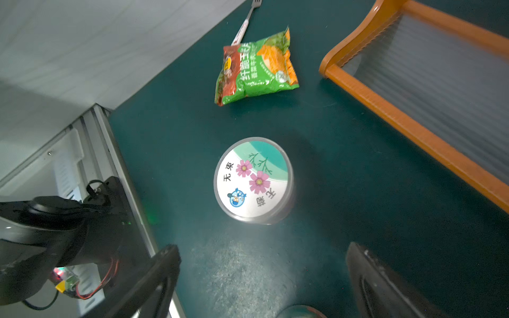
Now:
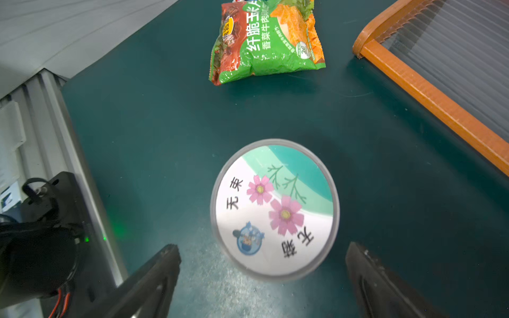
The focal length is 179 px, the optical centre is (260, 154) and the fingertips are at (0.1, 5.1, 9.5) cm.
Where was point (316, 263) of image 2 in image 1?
[277, 208]
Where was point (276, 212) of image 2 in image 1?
[253, 181]
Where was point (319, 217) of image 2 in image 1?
[279, 181]
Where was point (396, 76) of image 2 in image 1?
[349, 90]
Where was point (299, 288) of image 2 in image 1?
[283, 250]
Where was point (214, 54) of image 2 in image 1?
[218, 84]
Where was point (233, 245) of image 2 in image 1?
[227, 202]
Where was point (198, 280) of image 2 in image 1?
[209, 248]
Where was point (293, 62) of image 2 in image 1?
[274, 86]
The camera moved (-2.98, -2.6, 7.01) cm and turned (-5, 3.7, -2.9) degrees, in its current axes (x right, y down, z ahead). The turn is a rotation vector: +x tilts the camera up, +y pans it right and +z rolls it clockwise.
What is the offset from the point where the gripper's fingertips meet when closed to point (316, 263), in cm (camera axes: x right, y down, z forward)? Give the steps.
In image 1: (277, 208)
Lens distortion: small
Without the rotation = (277, 208) rotated by (5, -3.7, 2.9) degrees = (263, 192)
Parallax in y = 192 - 263 = -71 px
Pixels from centre = 192 - 154 = 38 px
Depth = (focal length · move down - pixels from centre · move ahead) / parallax = (179 · (-2.6) - 38 · 7.01) / (-71) = (-465.4 - 266.38) / (-71) = -731.78 / (-71) = 10.3 cm
Right of the camera ≈ 3.2 cm
Down from the camera ≈ 5.9 cm
Offset = (right, down, depth) - fingertips = (3.2, 5.9, 10.3) - (0.1, 5.1, 9.5) = (3.1, 0.8, 0.8) cm
If I closed now, would that point be between the fingertips? maybe
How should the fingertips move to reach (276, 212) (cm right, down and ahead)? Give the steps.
In image 1: (253, 181)
Lens distortion: small
Without the rotation = (253, 181) rotated by (5, -3.7, 2.9) degrees = (241, 165)
Parallax in y = 165 - 212 = -47 px
Pixels from centre = 165 - 154 = 11 px
Depth = (focal length · move down - pixels from centre · move ahead) / parallax = (179 · (-2.6) - 11 · 7.01) / (-47) = (-465.4 - 77.11) / (-47) = -542.51 / (-47) = 11.5 cm
Right of the camera ≈ 1.1 cm
Down from the camera ≈ 3.5 cm
Offset = (right, down, depth) - fingertips = (1.1, 3.5, 11.5) - (0.1, 5.1, 9.5) = (1.0, -1.6, 2.0) cm
If I closed now, would that point be between the fingertips? no
